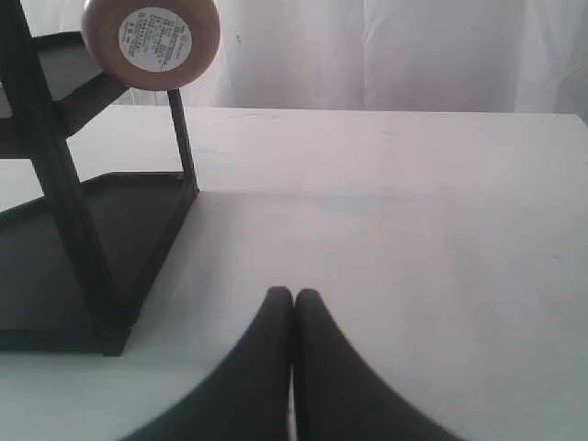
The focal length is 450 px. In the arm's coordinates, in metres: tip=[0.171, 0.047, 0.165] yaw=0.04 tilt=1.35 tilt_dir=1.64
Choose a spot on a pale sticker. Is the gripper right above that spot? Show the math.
Pale sticker: pixel (152, 38)
Where the gripper would land: below the picture
Gap right in the picture: about -0.085 m
Gap up in the picture: about 0.214 m
Picture right, in the arm's axes = (cos(yaw), sin(yaw)) = (cos(0.04), sin(0.04)) = (0.999, 0.040)
Picture up, in the arm's axes = (-sin(yaw), cos(yaw)) = (-0.040, 0.999)
Move = gap right * picture right + gap up * picture up = -0.085 * (0.999, 0.040) + 0.214 * (-0.040, 0.999) = (-0.093, 0.210) m
New position = tip + move = (0.171, 0.047) + (-0.093, 0.210) = (0.078, 0.257) m
Length of the move = sqrt((-0.093)^2 + 0.210^2) = 0.230 m
Lined up (within 0.02 m)? 0.230 >= 0.02, so no
